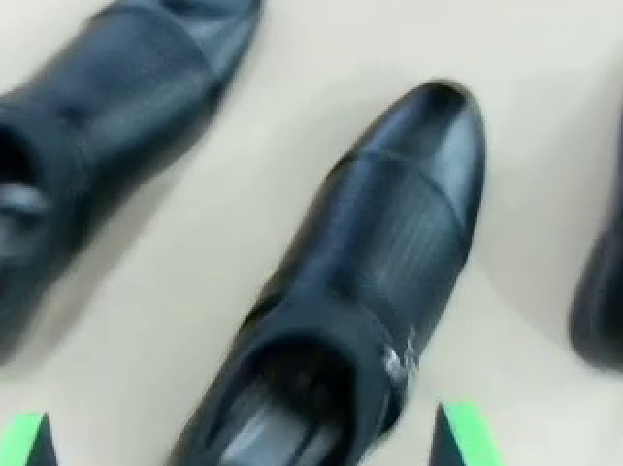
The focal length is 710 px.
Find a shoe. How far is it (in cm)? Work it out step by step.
Position in the image: (313, 383)
Opposite edges: (266, 286), (415, 368)
Span in the image = sqrt((415 - 266)^2 + (368 - 286)^2) = 170 px
Actual span ≈ 7.2 cm
Depth = focal length * actual span / span in the image = 710 * 7.2 / 170 = 30.1 cm
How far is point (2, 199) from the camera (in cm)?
30.3
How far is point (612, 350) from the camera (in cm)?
32.4
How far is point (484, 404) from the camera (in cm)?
35.7
